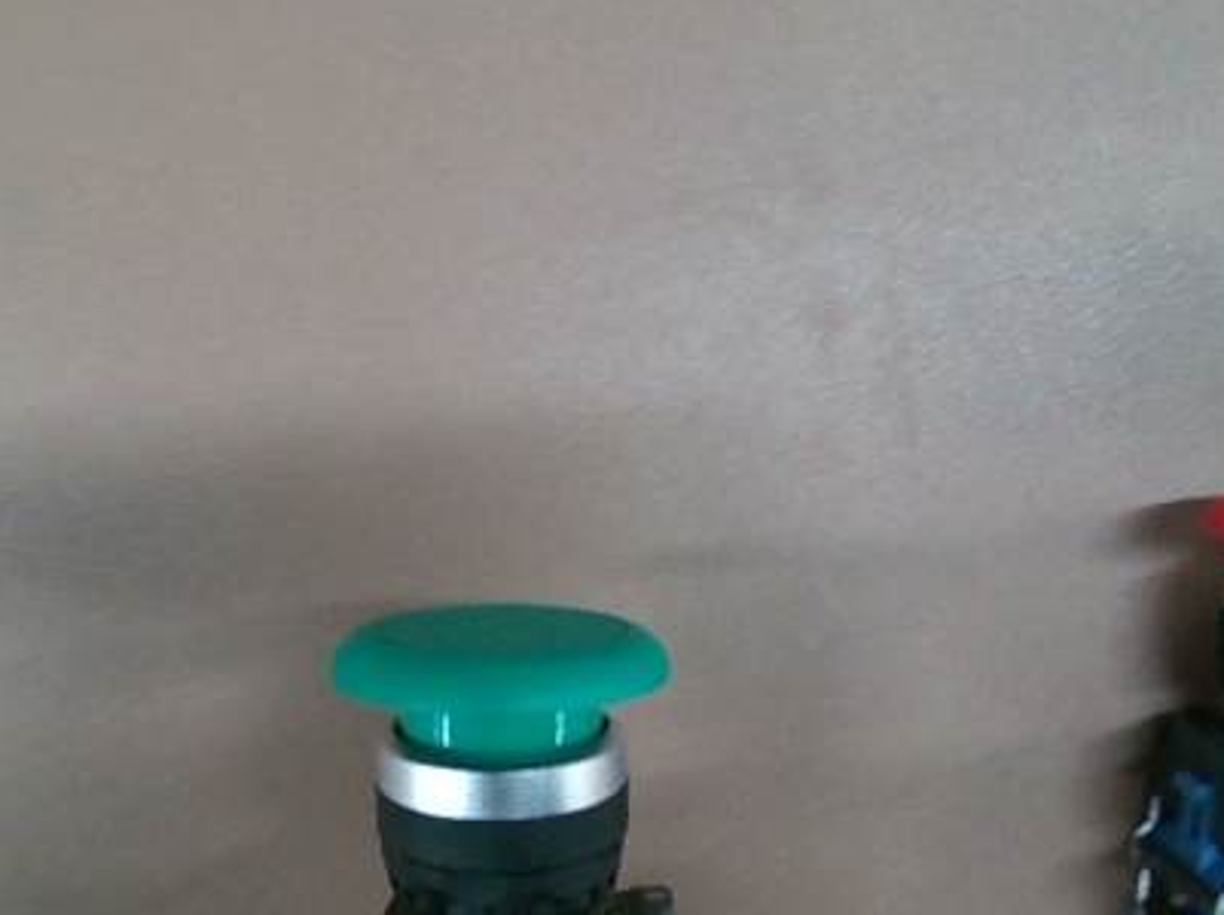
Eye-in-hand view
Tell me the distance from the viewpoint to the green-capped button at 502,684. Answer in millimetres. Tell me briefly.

The green-capped button at 502,684 lies at roughly 126mm from the camera.

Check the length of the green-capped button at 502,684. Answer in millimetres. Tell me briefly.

The overall length of the green-capped button at 502,684 works out to 35mm.

